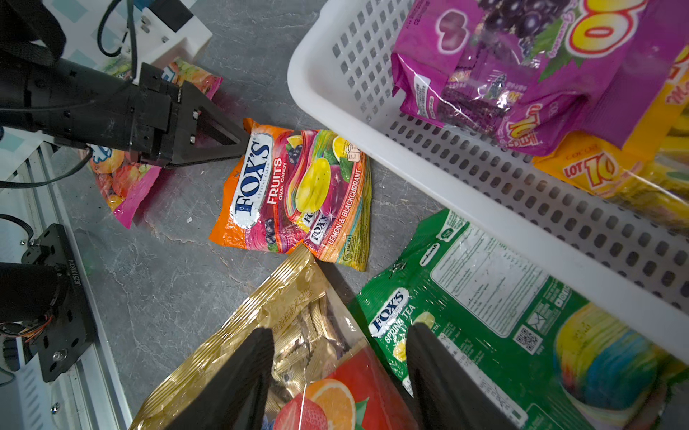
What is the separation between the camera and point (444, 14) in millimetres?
195

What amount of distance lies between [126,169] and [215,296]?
0.22m

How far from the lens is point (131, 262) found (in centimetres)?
30.5

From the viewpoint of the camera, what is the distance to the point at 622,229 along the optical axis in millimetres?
179

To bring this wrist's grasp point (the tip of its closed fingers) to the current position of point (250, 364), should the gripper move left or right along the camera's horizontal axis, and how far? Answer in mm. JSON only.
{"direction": "left", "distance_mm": 28}

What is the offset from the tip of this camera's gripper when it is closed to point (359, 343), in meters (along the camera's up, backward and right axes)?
(-0.049, -0.095, 0.015)

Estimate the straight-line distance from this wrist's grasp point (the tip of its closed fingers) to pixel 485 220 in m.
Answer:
0.08

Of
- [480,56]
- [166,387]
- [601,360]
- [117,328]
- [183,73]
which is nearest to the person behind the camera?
[601,360]

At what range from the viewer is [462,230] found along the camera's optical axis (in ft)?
0.63

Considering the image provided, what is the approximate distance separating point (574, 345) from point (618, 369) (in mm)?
21

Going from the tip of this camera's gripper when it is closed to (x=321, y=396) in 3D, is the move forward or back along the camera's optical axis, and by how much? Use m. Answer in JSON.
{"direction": "forward", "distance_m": 0.076}

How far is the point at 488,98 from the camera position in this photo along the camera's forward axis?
18.2cm

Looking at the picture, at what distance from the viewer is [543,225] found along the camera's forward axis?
0.19 m

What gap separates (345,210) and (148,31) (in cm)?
23.9

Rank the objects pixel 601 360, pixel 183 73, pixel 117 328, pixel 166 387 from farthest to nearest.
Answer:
1. pixel 183 73
2. pixel 117 328
3. pixel 166 387
4. pixel 601 360

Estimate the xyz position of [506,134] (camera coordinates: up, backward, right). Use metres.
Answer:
(0.051, -0.178, 0.124)

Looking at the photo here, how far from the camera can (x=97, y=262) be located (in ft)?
1.06

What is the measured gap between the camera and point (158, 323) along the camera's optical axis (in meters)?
0.27

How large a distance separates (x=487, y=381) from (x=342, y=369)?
0.10 meters

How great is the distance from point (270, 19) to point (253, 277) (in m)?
0.36

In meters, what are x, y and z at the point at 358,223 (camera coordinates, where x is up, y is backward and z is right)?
(-0.012, -0.219, 0.018)

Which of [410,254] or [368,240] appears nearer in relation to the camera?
[410,254]

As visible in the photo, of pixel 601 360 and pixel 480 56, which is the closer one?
pixel 601 360

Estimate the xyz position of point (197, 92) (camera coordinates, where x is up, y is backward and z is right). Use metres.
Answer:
(0.099, -0.221, -0.130)

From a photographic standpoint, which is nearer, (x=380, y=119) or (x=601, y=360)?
(x=601, y=360)

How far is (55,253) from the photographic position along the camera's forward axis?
33.6 centimetres

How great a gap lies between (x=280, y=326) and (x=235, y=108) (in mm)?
275
